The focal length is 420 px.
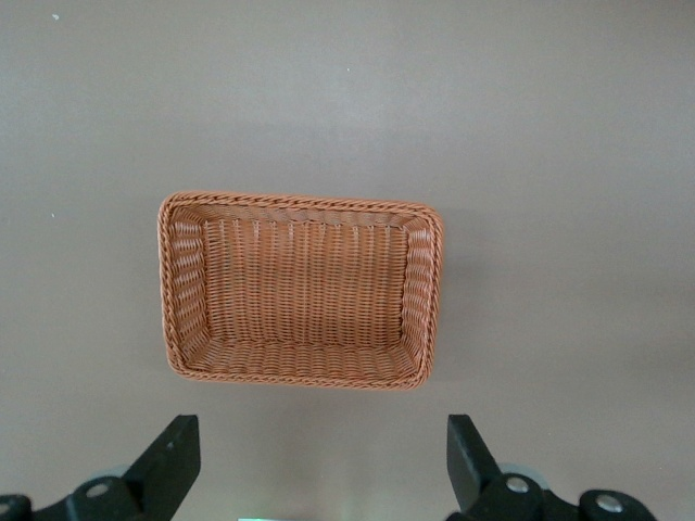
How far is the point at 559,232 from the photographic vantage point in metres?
0.568

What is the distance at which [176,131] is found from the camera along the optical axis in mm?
537

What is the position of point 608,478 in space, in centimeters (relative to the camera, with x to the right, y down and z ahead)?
(40.3, 33.3, 65.2)

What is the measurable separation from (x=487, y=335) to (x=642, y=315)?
0.729 feet

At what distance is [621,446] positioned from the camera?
640 mm

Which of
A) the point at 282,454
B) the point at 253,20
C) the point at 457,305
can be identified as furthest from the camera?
the point at 282,454

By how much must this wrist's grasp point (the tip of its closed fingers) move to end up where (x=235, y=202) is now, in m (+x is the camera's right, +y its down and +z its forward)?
(-0.128, -0.137, 0.337)

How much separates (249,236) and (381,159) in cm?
20.3

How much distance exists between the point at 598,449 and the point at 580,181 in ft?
1.351

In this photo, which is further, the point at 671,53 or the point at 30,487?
the point at 30,487

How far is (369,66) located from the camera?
0.521 meters

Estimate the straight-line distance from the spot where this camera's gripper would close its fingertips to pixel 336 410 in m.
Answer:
0.485

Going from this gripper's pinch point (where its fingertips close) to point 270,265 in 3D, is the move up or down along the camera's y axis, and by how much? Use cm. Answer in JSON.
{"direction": "up", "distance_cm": 6.2}

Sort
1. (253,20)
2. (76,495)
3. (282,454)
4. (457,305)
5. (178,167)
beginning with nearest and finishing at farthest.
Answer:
(76,495)
(253,20)
(178,167)
(457,305)
(282,454)

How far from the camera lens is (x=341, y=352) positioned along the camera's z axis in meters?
0.595

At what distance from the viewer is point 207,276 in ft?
1.890

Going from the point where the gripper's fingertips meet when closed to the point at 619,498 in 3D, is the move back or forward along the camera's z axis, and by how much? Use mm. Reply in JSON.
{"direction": "back", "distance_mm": 70}

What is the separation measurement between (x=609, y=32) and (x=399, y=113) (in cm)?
27.5

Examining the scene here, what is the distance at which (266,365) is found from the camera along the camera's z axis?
0.566m

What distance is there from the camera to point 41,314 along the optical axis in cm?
59.1

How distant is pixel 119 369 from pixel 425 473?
1.590 feet

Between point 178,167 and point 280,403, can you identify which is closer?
point 178,167

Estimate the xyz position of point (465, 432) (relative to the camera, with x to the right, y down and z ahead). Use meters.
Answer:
(0.036, 0.053, 0.133)

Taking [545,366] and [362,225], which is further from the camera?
[545,366]

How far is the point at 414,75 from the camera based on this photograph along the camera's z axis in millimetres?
523

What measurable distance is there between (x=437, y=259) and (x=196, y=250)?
1.035 feet

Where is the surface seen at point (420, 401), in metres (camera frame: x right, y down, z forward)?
(0.103, 0.201, 0.621)
